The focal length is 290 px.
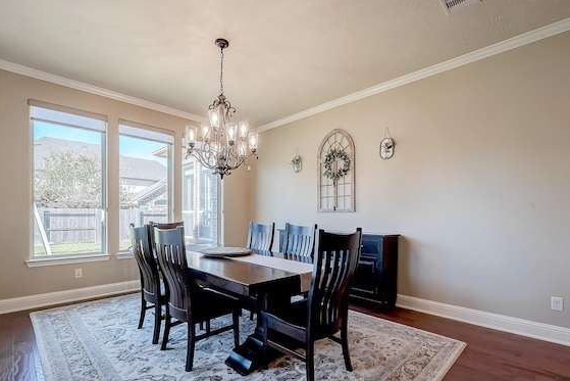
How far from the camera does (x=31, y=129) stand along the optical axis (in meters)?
3.52

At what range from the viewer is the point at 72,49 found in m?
3.01

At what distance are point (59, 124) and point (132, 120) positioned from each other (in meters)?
0.84

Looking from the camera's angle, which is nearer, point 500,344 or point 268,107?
point 500,344

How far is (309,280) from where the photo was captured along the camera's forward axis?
6.55ft

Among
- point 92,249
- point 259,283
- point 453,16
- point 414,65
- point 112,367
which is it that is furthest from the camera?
point 92,249

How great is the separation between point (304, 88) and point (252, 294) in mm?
2950

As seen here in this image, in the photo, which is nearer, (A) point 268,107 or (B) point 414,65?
(B) point 414,65

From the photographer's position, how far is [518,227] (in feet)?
8.79

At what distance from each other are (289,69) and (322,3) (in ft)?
3.57

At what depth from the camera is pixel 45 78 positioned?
11.7ft

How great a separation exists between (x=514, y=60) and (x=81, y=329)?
4.83 m

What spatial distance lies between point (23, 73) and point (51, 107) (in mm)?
416

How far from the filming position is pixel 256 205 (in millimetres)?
5493

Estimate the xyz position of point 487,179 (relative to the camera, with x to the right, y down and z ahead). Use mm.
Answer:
(2038, -108, 2878)

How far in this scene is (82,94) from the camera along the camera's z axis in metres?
3.83

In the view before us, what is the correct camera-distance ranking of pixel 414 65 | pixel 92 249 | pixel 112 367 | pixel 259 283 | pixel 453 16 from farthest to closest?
pixel 92 249, pixel 414 65, pixel 453 16, pixel 112 367, pixel 259 283

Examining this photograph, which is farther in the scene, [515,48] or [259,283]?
[515,48]

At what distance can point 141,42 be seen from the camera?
113 inches

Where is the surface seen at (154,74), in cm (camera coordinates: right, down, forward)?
(-153, -136, 351)

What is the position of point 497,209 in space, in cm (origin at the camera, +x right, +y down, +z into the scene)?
(209, 19, 281)

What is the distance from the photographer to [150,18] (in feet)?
8.29

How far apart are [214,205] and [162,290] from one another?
8.13 feet
